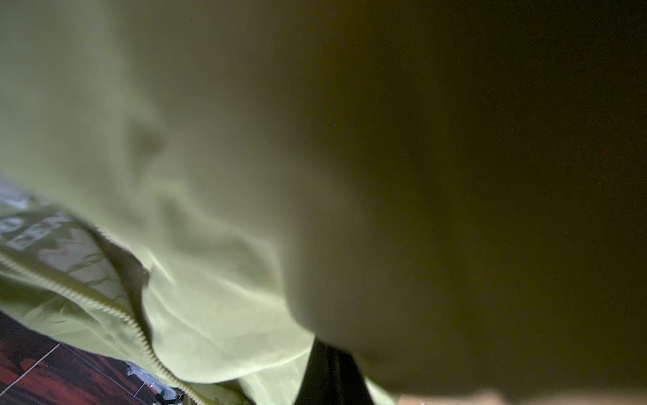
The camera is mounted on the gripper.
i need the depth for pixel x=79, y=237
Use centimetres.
14.1
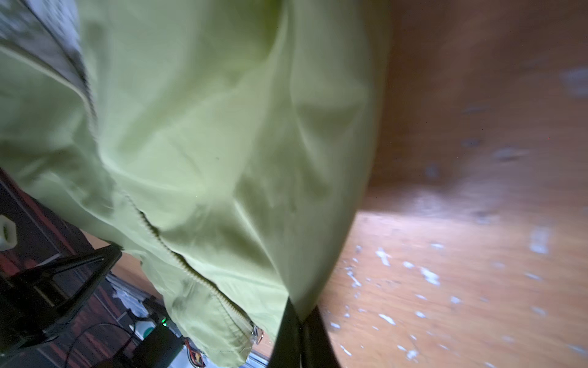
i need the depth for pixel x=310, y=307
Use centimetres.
8.0
